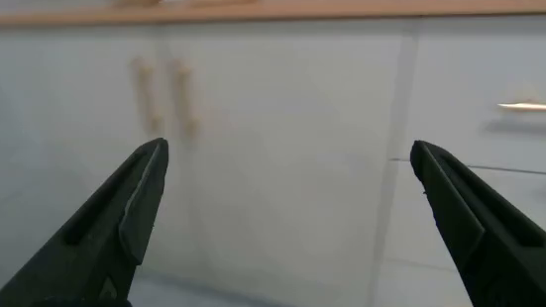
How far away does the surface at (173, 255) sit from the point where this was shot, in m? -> 0.874m
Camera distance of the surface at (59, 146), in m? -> 0.747m
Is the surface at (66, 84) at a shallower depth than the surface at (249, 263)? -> yep
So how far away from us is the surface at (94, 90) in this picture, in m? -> 0.628m
